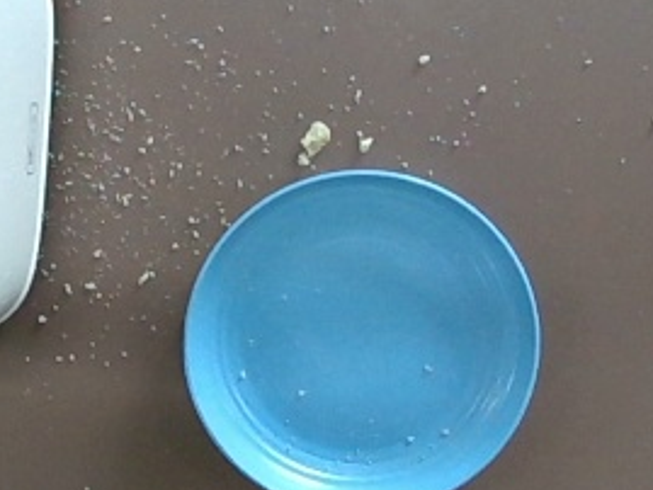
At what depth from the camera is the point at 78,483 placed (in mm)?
559

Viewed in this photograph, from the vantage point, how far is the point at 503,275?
1.727ft

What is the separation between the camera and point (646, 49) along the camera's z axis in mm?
528

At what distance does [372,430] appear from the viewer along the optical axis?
1.815 ft

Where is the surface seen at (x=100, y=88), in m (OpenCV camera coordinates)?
(-0.127, -0.088, 0.521)

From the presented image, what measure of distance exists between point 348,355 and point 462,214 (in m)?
0.10

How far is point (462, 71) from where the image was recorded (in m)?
0.53

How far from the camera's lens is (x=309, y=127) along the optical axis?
529 millimetres

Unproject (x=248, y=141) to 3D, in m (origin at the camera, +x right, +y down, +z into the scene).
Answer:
(-0.044, -0.058, 0.529)

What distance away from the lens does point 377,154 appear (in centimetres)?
53.3

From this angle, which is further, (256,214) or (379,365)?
(379,365)

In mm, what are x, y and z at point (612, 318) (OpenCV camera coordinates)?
(165, 43, 553)

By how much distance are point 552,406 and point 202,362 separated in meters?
0.21

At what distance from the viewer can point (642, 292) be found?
21.67 inches

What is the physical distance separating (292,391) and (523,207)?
0.17m

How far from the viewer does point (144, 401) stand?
0.55 metres

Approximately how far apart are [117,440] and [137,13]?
24.8cm

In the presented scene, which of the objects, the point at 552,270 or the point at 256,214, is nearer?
the point at 256,214

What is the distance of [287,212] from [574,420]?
21.1cm

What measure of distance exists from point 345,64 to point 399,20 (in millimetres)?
38
